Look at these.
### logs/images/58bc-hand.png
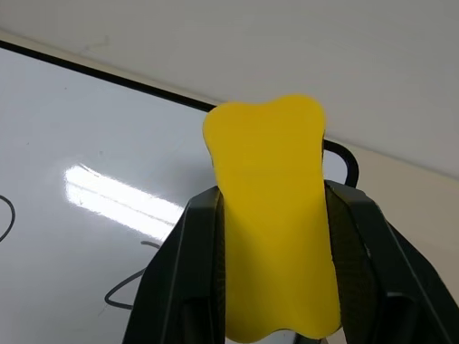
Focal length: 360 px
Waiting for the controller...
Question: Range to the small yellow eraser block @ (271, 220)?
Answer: From the lens, the small yellow eraser block @ (271, 220) is about 9.4 cm away.

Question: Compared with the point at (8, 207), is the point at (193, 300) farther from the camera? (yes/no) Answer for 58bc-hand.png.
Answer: no

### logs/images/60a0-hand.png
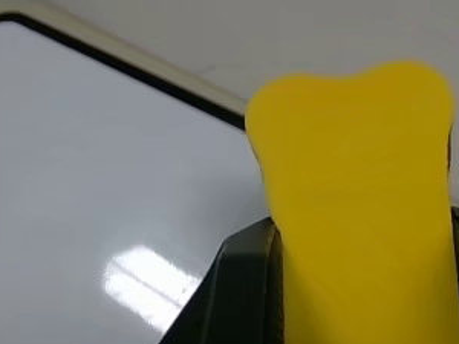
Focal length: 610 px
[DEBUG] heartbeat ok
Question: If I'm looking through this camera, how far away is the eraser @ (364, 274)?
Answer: Measured from the camera, the eraser @ (364, 274) is 9.0 cm away.

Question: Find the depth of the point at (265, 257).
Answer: The point at (265, 257) lies at roughly 8.2 cm from the camera.

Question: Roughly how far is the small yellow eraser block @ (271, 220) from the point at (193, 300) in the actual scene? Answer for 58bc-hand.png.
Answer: In the real scene, the small yellow eraser block @ (271, 220) and the point at (193, 300) are separated by 3.7 cm, point to point.

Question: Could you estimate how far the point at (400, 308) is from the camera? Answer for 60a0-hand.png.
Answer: The point at (400, 308) lies at roughly 8.8 cm from the camera.

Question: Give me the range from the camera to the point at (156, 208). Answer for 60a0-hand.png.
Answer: The picture puts the point at (156, 208) at a depth of 16.3 cm.

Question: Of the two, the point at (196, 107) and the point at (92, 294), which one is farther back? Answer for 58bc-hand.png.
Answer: Comparing the point at (196, 107) with the point at (92, 294), the object at greater depth is the point at (196, 107).

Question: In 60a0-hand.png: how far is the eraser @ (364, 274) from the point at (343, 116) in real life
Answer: The real-world distance between the point at (343, 116) and the eraser @ (364, 274) is approximately 2.8 cm.

